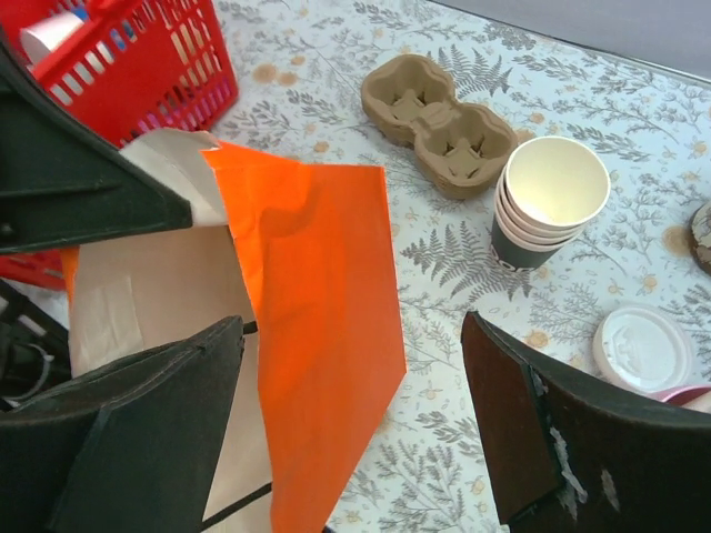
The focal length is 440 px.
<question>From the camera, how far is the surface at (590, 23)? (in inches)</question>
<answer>24.0 in</answer>
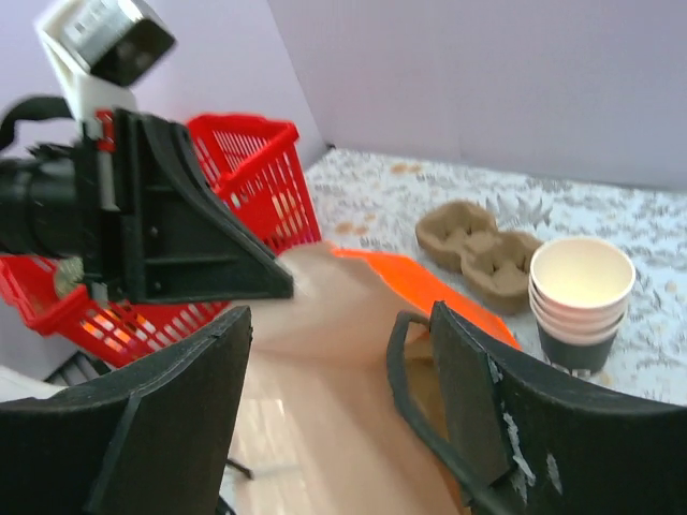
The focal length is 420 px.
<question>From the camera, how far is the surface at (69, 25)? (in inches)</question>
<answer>7.8 in</answer>
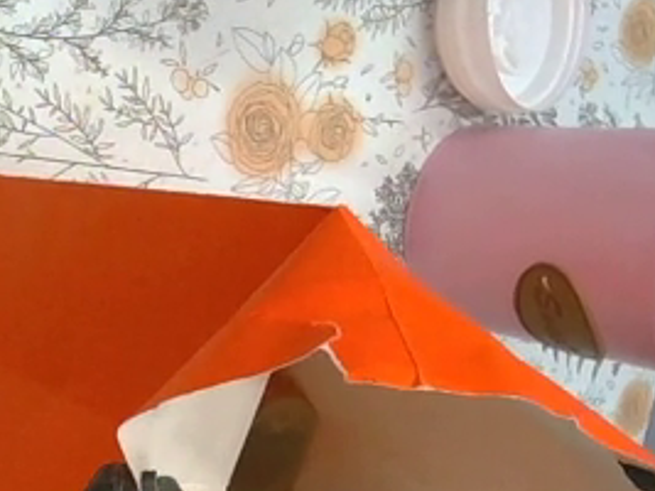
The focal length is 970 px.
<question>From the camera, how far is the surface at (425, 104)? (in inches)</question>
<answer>19.9 in</answer>
